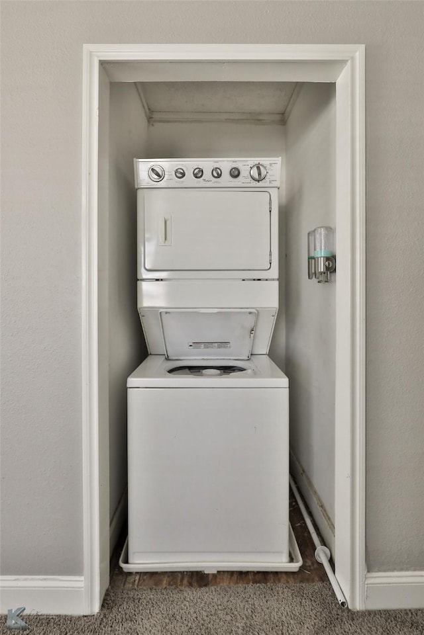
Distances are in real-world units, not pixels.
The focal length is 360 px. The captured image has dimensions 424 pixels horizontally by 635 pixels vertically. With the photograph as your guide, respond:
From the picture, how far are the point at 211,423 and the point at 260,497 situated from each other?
36 cm

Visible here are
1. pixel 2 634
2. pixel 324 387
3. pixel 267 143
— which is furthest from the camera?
pixel 267 143

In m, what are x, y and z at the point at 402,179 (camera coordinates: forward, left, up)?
(1.28, -0.68, 0.49)

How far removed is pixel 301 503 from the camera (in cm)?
194

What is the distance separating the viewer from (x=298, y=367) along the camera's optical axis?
2.18 m

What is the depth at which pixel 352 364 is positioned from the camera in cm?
130

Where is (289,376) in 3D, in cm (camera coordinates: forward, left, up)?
(241, -52, -40)

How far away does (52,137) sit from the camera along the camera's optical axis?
50.3 inches

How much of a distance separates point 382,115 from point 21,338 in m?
1.52

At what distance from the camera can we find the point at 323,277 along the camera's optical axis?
156 cm

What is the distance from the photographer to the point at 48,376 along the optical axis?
51.7 inches

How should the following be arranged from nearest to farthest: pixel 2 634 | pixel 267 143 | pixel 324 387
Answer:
pixel 2 634 < pixel 324 387 < pixel 267 143

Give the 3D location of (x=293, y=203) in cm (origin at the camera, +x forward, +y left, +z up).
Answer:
(228, -51, 72)

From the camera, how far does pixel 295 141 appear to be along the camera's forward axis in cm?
219

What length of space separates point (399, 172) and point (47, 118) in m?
1.27

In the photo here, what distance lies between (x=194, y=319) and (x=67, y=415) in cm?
82

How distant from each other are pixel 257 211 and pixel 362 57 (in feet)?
2.37

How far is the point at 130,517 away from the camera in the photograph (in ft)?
4.84

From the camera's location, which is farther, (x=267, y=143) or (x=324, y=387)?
(x=267, y=143)

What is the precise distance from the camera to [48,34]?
1.26 m

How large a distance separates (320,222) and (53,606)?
192cm

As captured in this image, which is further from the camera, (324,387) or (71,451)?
(324,387)

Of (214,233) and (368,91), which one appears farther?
(214,233)
